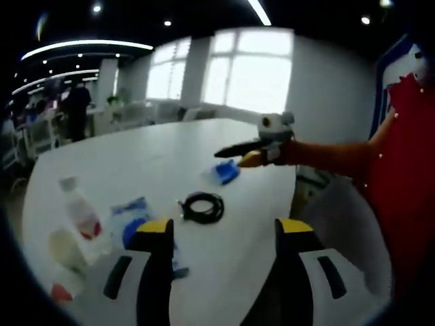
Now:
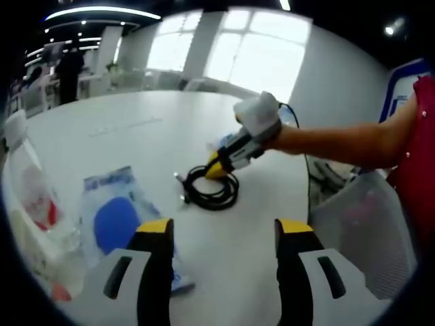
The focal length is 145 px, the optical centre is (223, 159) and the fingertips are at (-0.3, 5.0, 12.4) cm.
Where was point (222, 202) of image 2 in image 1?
[211, 217]
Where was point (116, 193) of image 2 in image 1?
[136, 215]
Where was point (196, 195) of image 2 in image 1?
[192, 214]
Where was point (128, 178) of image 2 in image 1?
[144, 205]
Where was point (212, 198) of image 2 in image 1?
[205, 215]
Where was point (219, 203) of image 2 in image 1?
[210, 218]
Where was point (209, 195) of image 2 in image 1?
[202, 212]
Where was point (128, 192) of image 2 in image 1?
[144, 214]
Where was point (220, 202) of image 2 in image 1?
[210, 217]
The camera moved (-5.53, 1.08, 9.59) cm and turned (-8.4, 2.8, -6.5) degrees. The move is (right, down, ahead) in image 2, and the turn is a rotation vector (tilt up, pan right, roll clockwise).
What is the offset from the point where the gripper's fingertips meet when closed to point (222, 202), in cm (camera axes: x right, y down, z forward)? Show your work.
Same point in image 1: (211, 217)
Lens distortion: small
Without the rotation = (211, 217) rotated by (8.4, -2.8, 6.5) degrees = (199, 192)
Parallax in x = 199 - 222 = -23 px
Pixels from centre = 199 - 223 = -24 px
Depth = (focal length * move right - pixels from centre * move ahead) / parallax = (145 * (-5.53) - (-24) * 9.59) / (-23) = (-801.85 - (-230.16)) / (-23) = -571.69 / (-23) = 24.9 cm
Right of the camera ~ -0.1 cm
Down from the camera ~ 7.7 cm
Offset = (right, down, depth) - fingertips = (-0.1, 7.7, 24.9) - (-0.3, 5.0, 12.4) = (0.2, 2.7, 12.5) cm
Between the fingers? no
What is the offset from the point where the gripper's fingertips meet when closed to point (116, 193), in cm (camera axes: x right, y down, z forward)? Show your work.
Same point in image 1: (136, 215)
Lens distortion: too large to triangulate
Depth by eye ~ 18.2 cm
Right of the camera ~ -17.3 cm
Down from the camera ~ 5.5 cm
Offset = (right, down, depth) - fingertips = (-17.3, 5.5, 18.2) - (-0.3, 5.0, 12.4) = (-17.0, 0.5, 5.8) cm
Between the fingers? no
